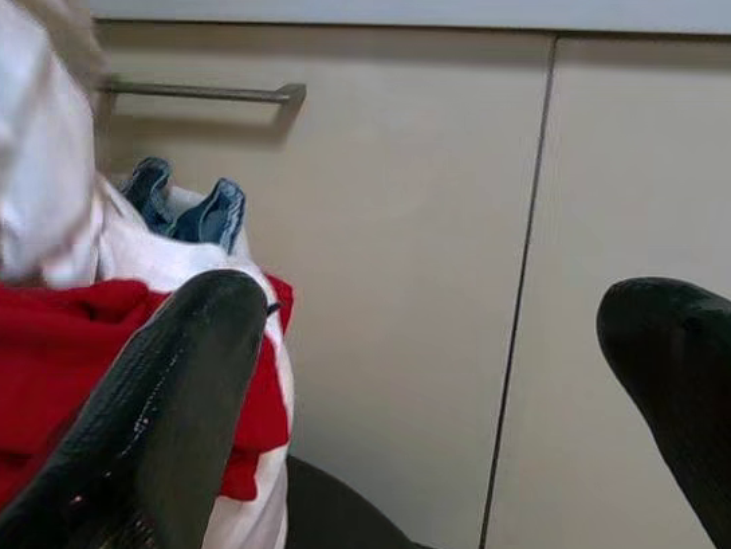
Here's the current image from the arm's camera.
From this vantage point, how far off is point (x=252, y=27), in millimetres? approximately 409 millimetres
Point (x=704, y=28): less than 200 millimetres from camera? no
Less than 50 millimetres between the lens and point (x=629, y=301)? no
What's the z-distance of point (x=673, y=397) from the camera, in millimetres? approximately 81 millimetres
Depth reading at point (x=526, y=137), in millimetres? approximately 383 millimetres
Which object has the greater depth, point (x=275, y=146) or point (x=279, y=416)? point (x=275, y=146)
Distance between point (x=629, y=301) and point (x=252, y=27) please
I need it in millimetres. approximately 393 millimetres
